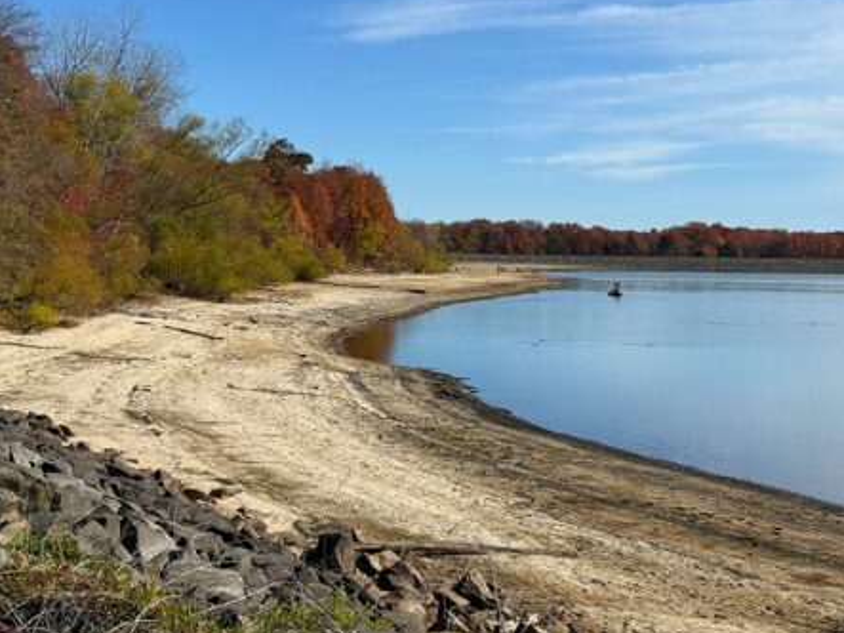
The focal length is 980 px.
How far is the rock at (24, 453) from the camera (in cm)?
921.9
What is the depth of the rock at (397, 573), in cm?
768.0
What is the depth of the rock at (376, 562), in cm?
801.6
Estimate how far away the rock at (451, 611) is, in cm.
713.5
